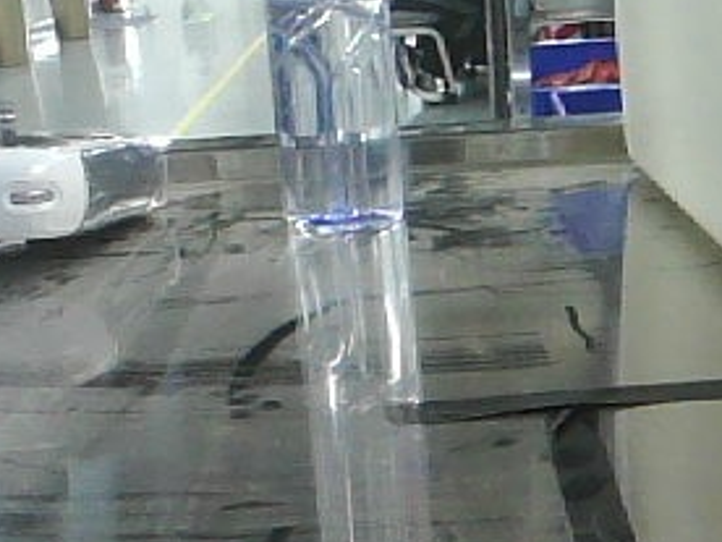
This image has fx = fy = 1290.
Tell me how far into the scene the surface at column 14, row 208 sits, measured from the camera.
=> 22.5 in
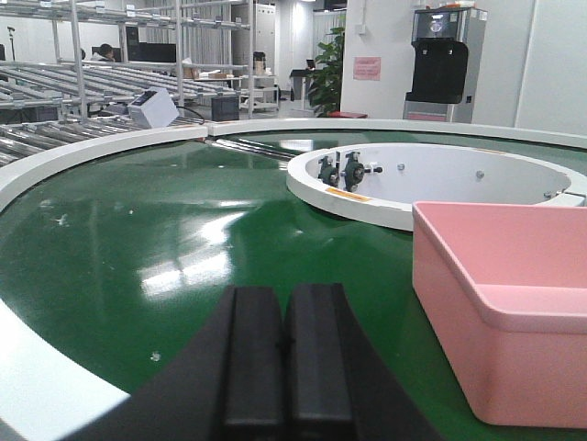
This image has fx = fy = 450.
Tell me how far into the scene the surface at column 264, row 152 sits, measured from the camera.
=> 47.9 in
